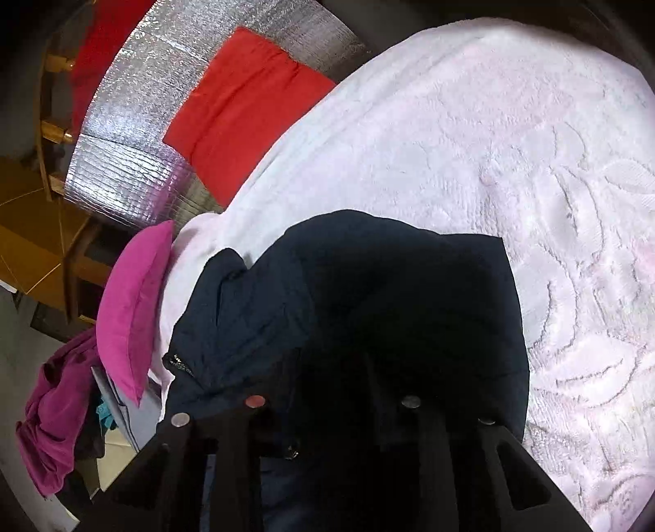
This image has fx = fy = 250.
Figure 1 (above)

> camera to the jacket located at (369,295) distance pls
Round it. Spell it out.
Twelve centimetres.
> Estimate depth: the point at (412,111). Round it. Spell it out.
Eighteen centimetres.
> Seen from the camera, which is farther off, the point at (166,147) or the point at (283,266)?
The point at (166,147).
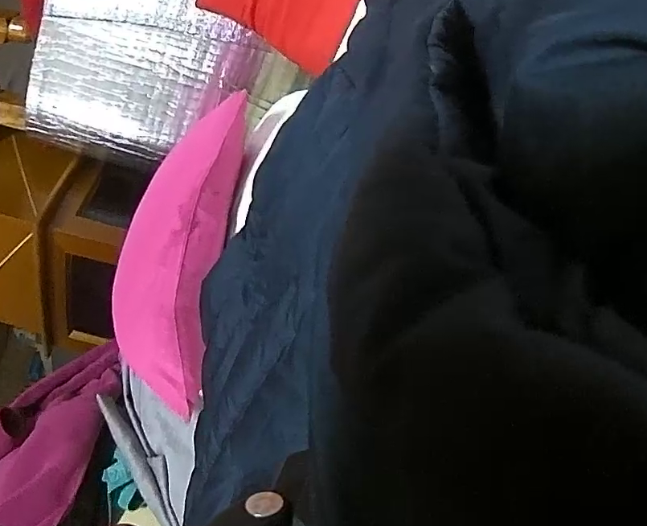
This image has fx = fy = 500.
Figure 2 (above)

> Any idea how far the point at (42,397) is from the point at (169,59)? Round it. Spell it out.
Seventy-seven centimetres.
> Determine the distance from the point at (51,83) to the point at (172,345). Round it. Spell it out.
Seventy-two centimetres.
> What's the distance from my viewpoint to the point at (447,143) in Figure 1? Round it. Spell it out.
Fifteen centimetres.
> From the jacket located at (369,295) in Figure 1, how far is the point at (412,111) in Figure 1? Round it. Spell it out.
Nineteen centimetres.
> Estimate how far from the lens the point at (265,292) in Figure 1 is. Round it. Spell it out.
Seventeen centimetres.
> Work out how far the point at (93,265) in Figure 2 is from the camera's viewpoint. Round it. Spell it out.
One hundred one centimetres.
